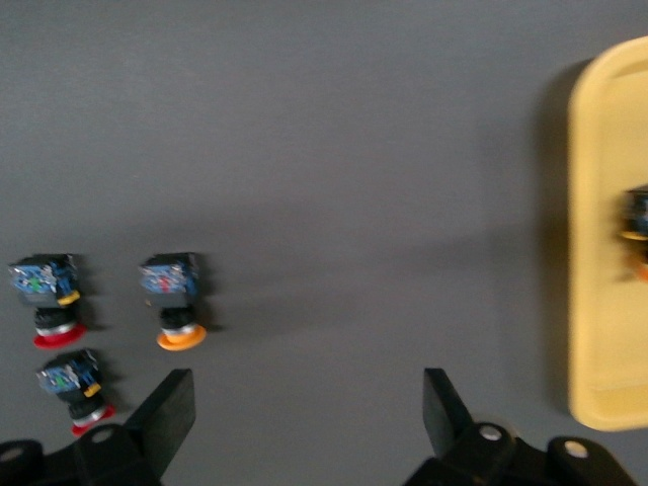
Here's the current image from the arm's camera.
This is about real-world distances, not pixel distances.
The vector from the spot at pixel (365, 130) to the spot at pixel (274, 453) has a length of 34.8 centimeters.
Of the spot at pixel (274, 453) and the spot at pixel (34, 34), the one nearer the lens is the spot at pixel (34, 34).
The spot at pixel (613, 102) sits 28.1 centimeters from the camera.
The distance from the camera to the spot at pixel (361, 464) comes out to 42.6 centimeters.
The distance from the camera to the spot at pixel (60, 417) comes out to 41.3 centimeters.
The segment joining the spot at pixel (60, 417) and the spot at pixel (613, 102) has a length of 58.4 centimeters.
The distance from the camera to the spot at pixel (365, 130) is 30.0 centimeters.
